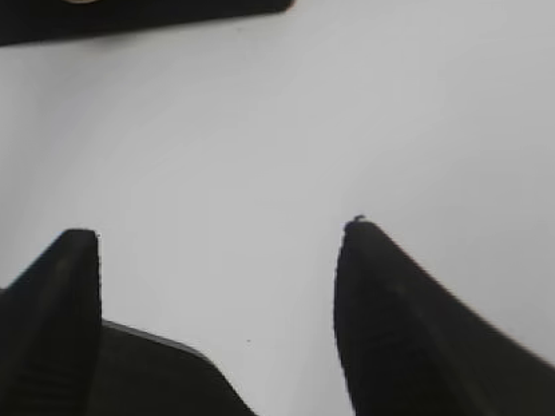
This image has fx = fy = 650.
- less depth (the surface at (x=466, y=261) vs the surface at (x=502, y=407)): surface at (x=502, y=407)
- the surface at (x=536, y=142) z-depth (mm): 365
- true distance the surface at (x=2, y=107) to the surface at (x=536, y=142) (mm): 333
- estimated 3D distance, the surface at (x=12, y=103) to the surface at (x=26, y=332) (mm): 387
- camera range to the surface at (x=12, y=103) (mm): 430
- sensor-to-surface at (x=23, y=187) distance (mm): 398
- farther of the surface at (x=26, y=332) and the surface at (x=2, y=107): surface at (x=2, y=107)
